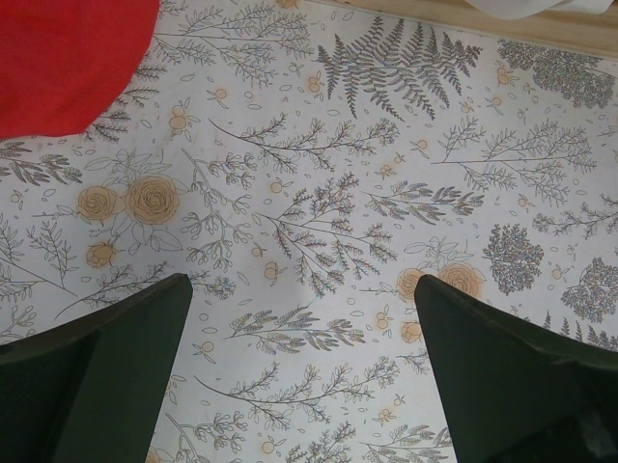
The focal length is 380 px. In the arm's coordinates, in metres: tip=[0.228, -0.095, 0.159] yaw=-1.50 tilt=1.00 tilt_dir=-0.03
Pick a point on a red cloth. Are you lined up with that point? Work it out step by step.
Red cloth: at (71, 53)
Going straight down, the gripper lands at: (273, 282)
Error right in the picture ≈ -0.149 m
Error up in the picture ≈ 0.161 m
Picture right, in the arm's axes = (cos(yaw), sin(yaw)) = (cos(-1.50), sin(-1.50)) = (0.071, -0.997)
Picture up, in the arm's axes = (-sin(yaw), cos(yaw)) = (0.997, 0.071)
Move = error right · picture right + error up · picture up = -0.149 · (0.071, -0.997) + 0.161 · (0.997, 0.071) = (0.150, 0.160) m
Target = tip + move = (0.228, -0.095) + (0.150, 0.160) = (0.378, 0.065) m
Length of the move = √(0.150² + 0.160²) = 0.219 m
Lined up (within 0.02 m)? 0.219 ≥ 0.02, so no
